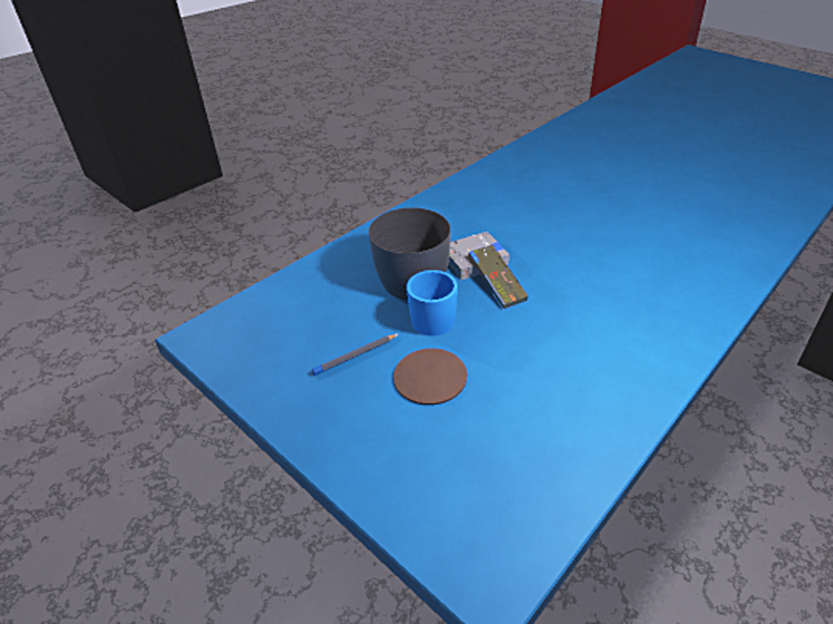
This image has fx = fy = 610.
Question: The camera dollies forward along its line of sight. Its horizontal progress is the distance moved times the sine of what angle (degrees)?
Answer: approx. 48 deg

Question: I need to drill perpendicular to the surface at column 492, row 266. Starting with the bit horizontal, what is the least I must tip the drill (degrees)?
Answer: approx. 76 deg

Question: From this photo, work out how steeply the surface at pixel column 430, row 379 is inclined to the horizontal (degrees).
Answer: approx. 0 deg

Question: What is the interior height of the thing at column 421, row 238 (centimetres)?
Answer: approx. 8.4 cm

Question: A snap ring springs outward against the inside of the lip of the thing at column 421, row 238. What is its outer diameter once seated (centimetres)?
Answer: approx. 11.1 cm

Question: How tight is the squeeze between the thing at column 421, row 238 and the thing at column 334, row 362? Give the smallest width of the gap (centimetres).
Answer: approx. 7.0 cm

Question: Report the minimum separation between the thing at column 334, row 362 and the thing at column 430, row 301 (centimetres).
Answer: approx. 2.5 cm

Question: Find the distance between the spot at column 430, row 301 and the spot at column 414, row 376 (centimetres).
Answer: approx. 9.4 cm

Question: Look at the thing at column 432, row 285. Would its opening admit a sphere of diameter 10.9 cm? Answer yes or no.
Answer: no

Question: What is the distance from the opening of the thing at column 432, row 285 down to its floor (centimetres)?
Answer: approx. 6.1 cm

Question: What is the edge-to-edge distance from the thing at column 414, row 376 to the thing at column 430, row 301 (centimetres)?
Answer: approx. 2.6 cm

